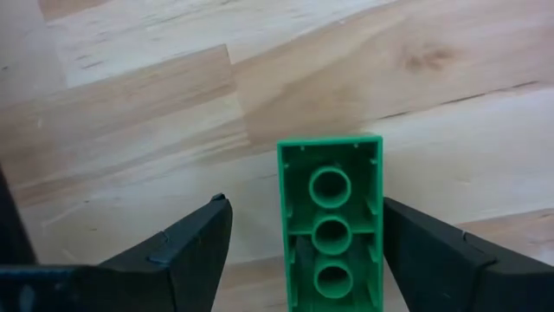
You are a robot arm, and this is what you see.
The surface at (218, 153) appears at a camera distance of 4 inches.
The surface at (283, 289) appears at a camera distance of 5 inches.
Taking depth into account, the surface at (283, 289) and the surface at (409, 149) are 3 inches apart.
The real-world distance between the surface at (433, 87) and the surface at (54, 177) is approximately 6 inches.
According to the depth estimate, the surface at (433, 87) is 4 inches from the camera.
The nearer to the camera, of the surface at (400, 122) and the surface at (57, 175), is the surface at (400, 122).
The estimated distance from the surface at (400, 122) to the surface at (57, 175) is 6 inches.
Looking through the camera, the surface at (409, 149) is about 4 inches away.
